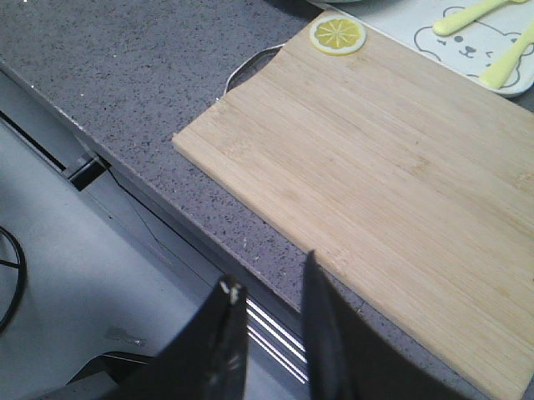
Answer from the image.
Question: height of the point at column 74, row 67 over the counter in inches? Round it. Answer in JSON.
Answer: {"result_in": 0}

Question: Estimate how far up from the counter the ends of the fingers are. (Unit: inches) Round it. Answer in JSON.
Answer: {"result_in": 8}

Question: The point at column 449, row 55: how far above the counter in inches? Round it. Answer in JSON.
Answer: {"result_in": 0}

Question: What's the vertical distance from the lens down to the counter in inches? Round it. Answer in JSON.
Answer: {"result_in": 13}

